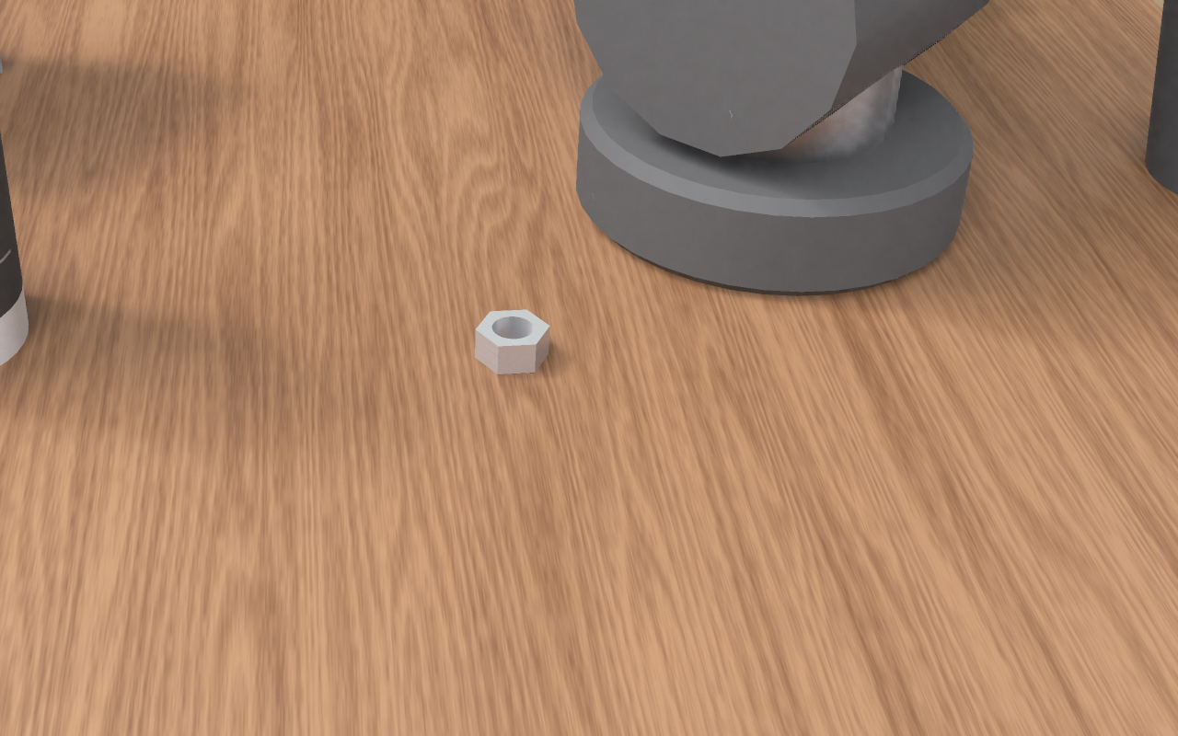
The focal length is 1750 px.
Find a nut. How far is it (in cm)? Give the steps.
Pixel: (512, 341)
Edge pixels: (475, 342), (548, 342)
Apparent span = 548 - 475 = 73 px
Real span ≈ 2.2 cm
Depth = focal length * real span / apparent span = 1750 * 2.2 / 73 = 52.7 cm
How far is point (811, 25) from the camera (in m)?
0.505
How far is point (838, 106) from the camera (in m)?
0.532
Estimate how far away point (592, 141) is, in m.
0.574
